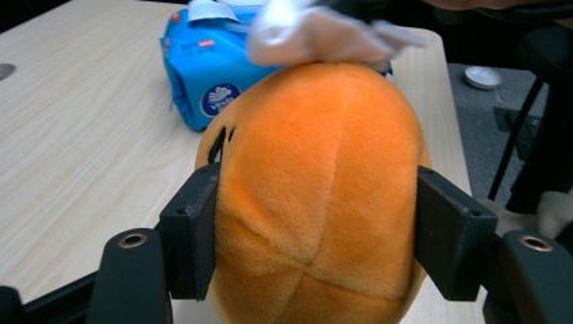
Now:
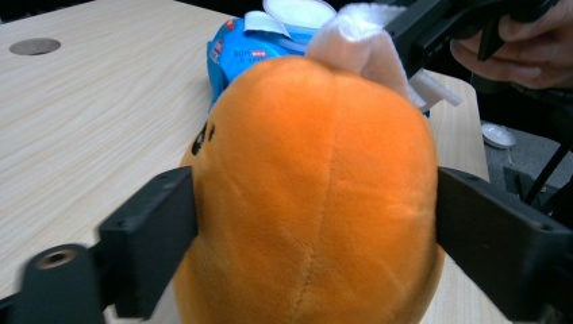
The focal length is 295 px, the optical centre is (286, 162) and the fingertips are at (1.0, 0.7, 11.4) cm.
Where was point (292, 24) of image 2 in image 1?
[240, 5]
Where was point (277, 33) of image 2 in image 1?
[222, 18]
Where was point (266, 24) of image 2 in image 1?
[211, 11]
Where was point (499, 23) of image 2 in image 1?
out of view
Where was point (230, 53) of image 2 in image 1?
[178, 47]
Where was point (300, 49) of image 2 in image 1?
[248, 30]
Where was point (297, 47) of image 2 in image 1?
[245, 29]
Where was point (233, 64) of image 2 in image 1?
[182, 58]
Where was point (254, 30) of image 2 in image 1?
[199, 19]
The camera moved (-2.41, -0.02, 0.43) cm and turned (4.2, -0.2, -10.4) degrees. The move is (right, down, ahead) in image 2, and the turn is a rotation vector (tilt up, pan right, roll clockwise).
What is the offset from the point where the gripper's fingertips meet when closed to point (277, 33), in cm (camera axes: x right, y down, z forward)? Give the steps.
Same point in image 1: (222, 18)
Lens distortion: small
With the camera's turn undone = (222, 18) rotated by (-4.2, 0.2, 10.4) degrees = (249, 35)
Shift in x = 249 - 277 = -28 px
Pixels from centre = 249 - 286 = -37 px
Depth = (focal length * move right - pixels from centre * move ahead) / shift = (295 * (-2.41) - (-37) * 0.43) / (-28) = (-710.95 - (-15.91)) / (-28) = -695.04 / (-28) = 24.8 cm
Right of the camera: about -0.7 cm
Down from the camera: about -11.0 cm
Offset = (right, down, depth) - fingertips = (-0.7, -11.0, 24.8) - (1.0, 0.7, 11.4) = (-1.7, -11.7, 13.4) cm
Would closing now pinch that exact spot? no
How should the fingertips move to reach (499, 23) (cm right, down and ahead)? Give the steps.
Same point in image 1: out of view, so can't triangulate
Estimated depth: about 12.3 cm
Right of the camera: about 9.0 cm
Down from the camera: about -5.9 cm
Offset = (right, down, depth) - fingertips = (9.0, -5.9, 12.3) - (1.0, 0.7, 11.4) = (8.0, -6.6, 0.9) cm
Would closing now pinch that exact spot? no
